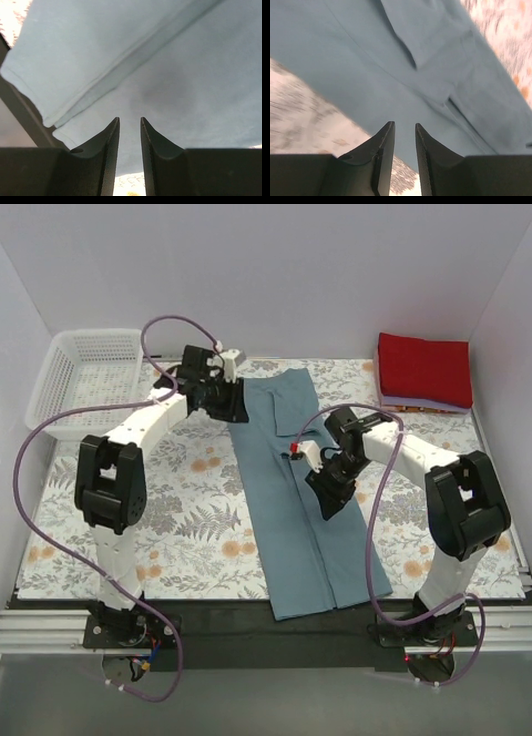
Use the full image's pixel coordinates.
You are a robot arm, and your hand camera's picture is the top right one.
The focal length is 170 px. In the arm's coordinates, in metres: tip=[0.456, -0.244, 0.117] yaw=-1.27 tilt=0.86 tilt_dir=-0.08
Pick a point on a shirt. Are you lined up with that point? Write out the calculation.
Shirt: at (400, 56)
Where the gripper would land if lowered straight down: (376, 111)
Gap right in the picture ≈ 0.036 m
Gap up in the picture ≈ 0.079 m
Picture right, in the arm's axes = (cos(yaw), sin(yaw)) = (cos(-1.27), sin(-1.27)) = (0.296, -0.955)
Picture up, in the arm's axes = (-sin(yaw), cos(yaw)) = (0.955, 0.296)
Move = gap right × picture right + gap up × picture up = 0.036 × (0.296, -0.955) + 0.079 × (0.955, 0.296) = (0.086, -0.011) m
Target = tip + move = (0.456, -0.244) + (0.086, -0.011) = (0.542, -0.255) m
Distance to move = √(0.086² + (-0.011)²) = 0.087 m
Lined up (within 0.02 m)? 0.087 ≥ 0.02, so no
